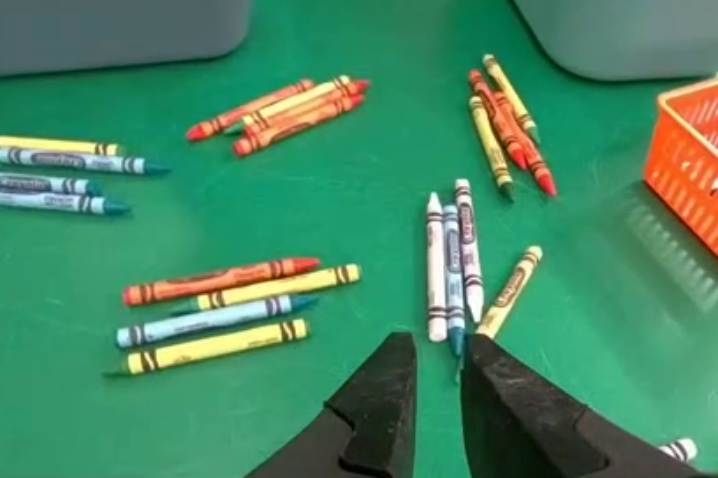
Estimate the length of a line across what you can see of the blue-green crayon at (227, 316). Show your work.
Actual size: about 9.1 cm
Endpoints: (116, 339), (316, 298)
Apparent size = sqrt((316 - 116)^2 + (339 - 298)^2) = 204 px
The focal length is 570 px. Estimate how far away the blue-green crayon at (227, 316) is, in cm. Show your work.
Distance from the camera = focal length * actual size / apparent size = 570 * 9.1 / 204 = 25.4 cm
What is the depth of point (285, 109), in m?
0.351
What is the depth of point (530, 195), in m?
0.338
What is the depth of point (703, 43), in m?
0.388
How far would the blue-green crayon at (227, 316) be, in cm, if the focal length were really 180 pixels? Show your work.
Distance from the camera = focal length * actual size / apparent size = 180 * 9.1 / 204 = 8.0 cm
